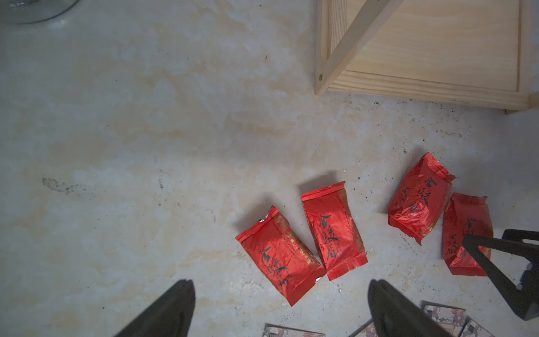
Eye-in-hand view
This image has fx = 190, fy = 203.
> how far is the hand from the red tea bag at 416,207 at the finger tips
21.0 centimetres away.
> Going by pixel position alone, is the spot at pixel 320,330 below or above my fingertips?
The spot at pixel 320,330 appears below the fingertips in the shot.
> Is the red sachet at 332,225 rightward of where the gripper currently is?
Yes.
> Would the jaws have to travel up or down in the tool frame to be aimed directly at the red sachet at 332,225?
In the end effector's frame, the vertical direction toward the red sachet at 332,225 is down.
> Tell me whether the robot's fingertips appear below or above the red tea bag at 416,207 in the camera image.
In the camera image, the robot's fingertips are below the red tea bag at 416,207.
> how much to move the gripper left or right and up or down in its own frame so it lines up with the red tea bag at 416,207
Move 16.6 centimetres to the right and 4.1 centimetres down.
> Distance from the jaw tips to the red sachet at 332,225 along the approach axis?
10.8 centimetres along the approach axis.
